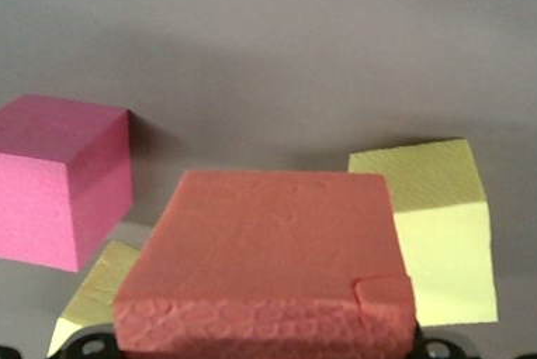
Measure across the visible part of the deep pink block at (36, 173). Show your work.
Real size ~ 8.2 cm
Opposite edges: (23, 260), (48, 97)
Size in the image = sqrt((48 - 23)**2 + (260 - 97)**2) = 165 px
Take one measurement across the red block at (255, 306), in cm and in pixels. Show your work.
Real size ~ 5.8 cm
Opposite edges: (114, 306), (413, 306)
Size in the image = 413 - 114 = 299 px
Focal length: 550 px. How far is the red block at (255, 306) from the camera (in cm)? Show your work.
Depth = focal length * real size / size in the image = 550 * 5.8 / 299 = 10.7 cm
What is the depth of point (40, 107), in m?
0.278
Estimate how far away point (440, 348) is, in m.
0.115
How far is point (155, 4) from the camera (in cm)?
26.3
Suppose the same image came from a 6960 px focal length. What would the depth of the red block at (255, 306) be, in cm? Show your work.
Depth = focal length * real size / size in the image = 6960 * 5.8 / 299 = 135.0 cm
